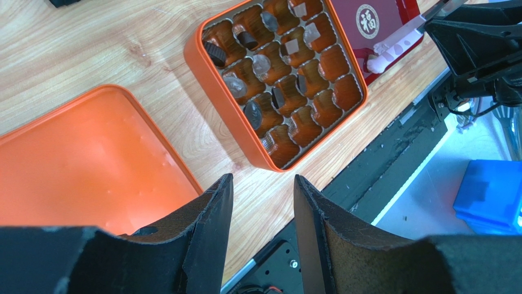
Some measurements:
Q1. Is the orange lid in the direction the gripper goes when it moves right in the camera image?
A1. no

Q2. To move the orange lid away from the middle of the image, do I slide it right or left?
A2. left

